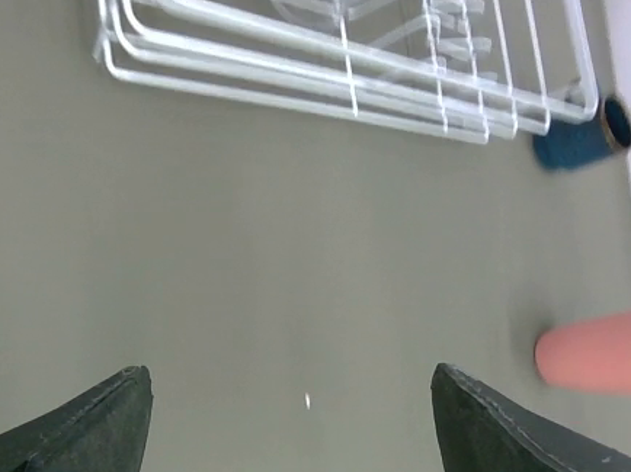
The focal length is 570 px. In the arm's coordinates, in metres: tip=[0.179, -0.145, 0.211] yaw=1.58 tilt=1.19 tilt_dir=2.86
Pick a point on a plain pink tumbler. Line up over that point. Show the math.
Plain pink tumbler: pixel (612, 353)
Where the gripper would land: (79, 407)
Gap right in the image ≈ 0.426 m
Gap up in the image ≈ 0.056 m
Image right, in the arm's axes = (cos(yaw), sin(yaw)) = (cos(1.58), sin(1.58)) = (-0.009, 1.000)
Image up, in the arm's axes = (-sin(yaw), cos(yaw)) = (-1.000, -0.009)
Move = gap right × image right + gap up × image up = 0.426 × (-0.009, 1.000) + 0.056 × (-1.000, -0.009) = (-0.060, 0.425) m
New position = tip + move = (0.179, -0.145) + (-0.060, 0.425) = (0.119, 0.280) m
Length of the move = √((-0.060)² + 0.425²) = 0.429 m
Lined up to begin with (within 0.02 m)? 0.429 ≥ 0.02, so no
